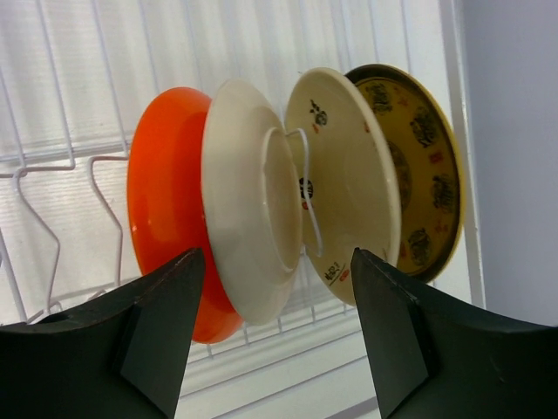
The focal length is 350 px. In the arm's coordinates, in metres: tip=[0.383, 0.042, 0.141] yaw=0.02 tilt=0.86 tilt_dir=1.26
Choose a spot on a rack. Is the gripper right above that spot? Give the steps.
Rack: at (51, 166)
Spot straight below the gripper: (263, 249)
Gap right in the image ~ -0.116 m
Gap up in the image ~ 0.046 m
Image right, in the arm's axes = (cos(yaw), sin(yaw)) = (cos(0.02), sin(0.02)) = (1.000, 0.020)
Image up, in the arm's axes = (-sin(yaw), cos(yaw)) = (-0.020, 1.000)
Move = gap right * image right + gap up * image up = -0.116 * (1.000, 0.020) + 0.046 * (-0.020, 1.000) = (-0.117, 0.044) m
Goal = tip + move = (0.383, 0.042) + (-0.117, 0.044) = (0.266, 0.086) m
Distance to move = sqrt((-0.117)**2 + 0.044**2) = 0.125 m
Lined up (within 0.02 m)? 0.125 >= 0.02, so no
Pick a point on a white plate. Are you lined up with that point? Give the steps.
White plate: at (248, 219)
Spot straight below the gripper: (263, 249)
Gap right in the image ~ -0.008 m
Gap up in the image ~ 0.015 m
Image right, in the arm's axes = (cos(yaw), sin(yaw)) = (cos(0.02), sin(0.02)) = (1.000, 0.020)
Image up, in the arm's axes = (-sin(yaw), cos(yaw)) = (-0.020, 1.000)
Move = gap right * image right + gap up * image up = -0.008 * (1.000, 0.020) + 0.015 * (-0.020, 1.000) = (-0.008, 0.015) m
Goal = tip + move = (0.383, 0.042) + (-0.008, 0.015) = (0.375, 0.057) m
Distance to move = sqrt((-0.008)**2 + 0.015**2) = 0.017 m
Lined up (within 0.02 m)? 0.017 < 0.02, so yes
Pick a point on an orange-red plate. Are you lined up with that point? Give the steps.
Orange-red plate: at (160, 219)
Spot straight below the gripper: (263, 249)
Gap right in the image ~ -0.047 m
Gap up in the image ~ 0.017 m
Image right, in the arm's axes = (cos(yaw), sin(yaw)) = (cos(0.02), sin(0.02)) = (1.000, 0.020)
Image up, in the arm's axes = (-sin(yaw), cos(yaw)) = (-0.020, 1.000)
Move = gap right * image right + gap up * image up = -0.047 * (1.000, 0.020) + 0.017 * (-0.020, 1.000) = (-0.047, 0.016) m
Goal = tip + move = (0.383, 0.042) + (-0.047, 0.016) = (0.336, 0.058) m
Distance to move = sqrt((-0.047)**2 + 0.016**2) = 0.050 m
Lined up (within 0.02 m)? 0.050 >= 0.02, so no
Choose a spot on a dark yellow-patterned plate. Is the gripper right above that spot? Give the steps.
Dark yellow-patterned plate: at (423, 148)
Spot straight below the gripper: (263, 249)
Gap right in the image ~ 0.100 m
Gap up in the image ~ 0.052 m
Image right, in the arm's axes = (cos(yaw), sin(yaw)) = (cos(0.02), sin(0.02)) = (1.000, 0.020)
Image up, in the arm's axes = (-sin(yaw), cos(yaw)) = (-0.020, 1.000)
Move = gap right * image right + gap up * image up = 0.100 * (1.000, 0.020) + 0.052 * (-0.020, 1.000) = (0.099, 0.054) m
Goal = tip + move = (0.383, 0.042) + (0.099, 0.054) = (0.482, 0.096) m
Distance to move = sqrt(0.099**2 + 0.054**2) = 0.113 m
Lined up (within 0.02 m)? 0.113 >= 0.02, so no
